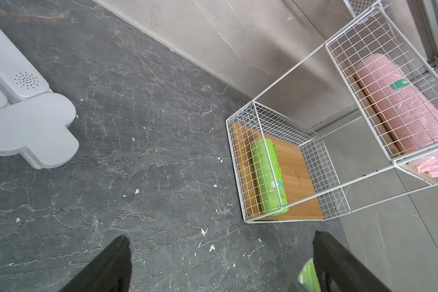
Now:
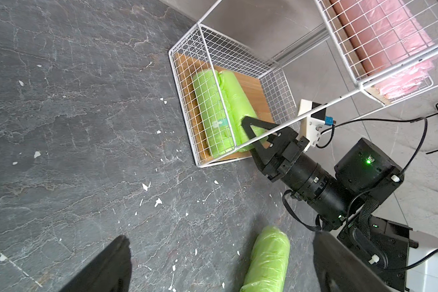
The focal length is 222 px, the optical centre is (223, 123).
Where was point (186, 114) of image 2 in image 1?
[237, 173]
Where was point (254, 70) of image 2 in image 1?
[296, 138]
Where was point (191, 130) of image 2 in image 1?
[241, 188]
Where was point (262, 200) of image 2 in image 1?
[302, 268]
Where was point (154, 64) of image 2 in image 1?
[214, 129]
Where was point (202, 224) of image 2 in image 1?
[247, 278]
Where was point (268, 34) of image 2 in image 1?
[309, 108]
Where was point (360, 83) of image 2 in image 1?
[393, 160]
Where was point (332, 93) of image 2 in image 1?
[373, 167]
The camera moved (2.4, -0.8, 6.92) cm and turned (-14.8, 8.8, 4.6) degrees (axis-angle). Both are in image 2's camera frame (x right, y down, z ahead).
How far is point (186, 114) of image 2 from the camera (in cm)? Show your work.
In image 1: (237, 173)
Lens distortion: small
Corrected for the turn = (237, 173) rotated by (14.8, -8.8, -4.6) degrees = (204, 115)
Parallax in x = 204 - 186 = 18 px
Pixels from centre = 204 - 223 = -19 px
Depth = (focal length * move right - pixels from centre * move ahead) / parallax = (222 * 2.4 - (-19) * 6.92) / 18 = (532.8 - (-131.48)) / 18 = 664.28 / 18 = 36.9 cm
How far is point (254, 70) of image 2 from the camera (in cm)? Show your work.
In image 1: (296, 138)
Lens distortion: small
Corrected for the turn = (296, 138) rotated by (14.8, -8.8, -4.6) degrees = (259, 76)
Parallax in y = 76 - 70 = 6 px, too small to triangulate
Depth ~ 59.2 cm
